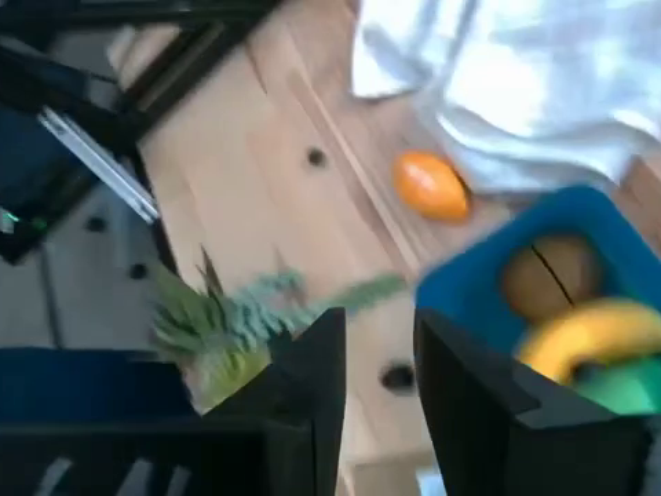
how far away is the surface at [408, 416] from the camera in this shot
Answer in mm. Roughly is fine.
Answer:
336
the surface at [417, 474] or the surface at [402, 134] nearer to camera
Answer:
surface at [417, 474]
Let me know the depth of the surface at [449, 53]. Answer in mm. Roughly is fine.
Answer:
356
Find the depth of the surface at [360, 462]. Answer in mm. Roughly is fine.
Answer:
349
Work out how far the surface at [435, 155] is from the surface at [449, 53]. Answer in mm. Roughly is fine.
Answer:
83
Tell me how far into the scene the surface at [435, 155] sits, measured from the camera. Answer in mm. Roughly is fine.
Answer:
359
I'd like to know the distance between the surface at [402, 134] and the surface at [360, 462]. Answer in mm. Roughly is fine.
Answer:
271
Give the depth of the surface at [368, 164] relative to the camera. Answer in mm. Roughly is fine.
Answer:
397
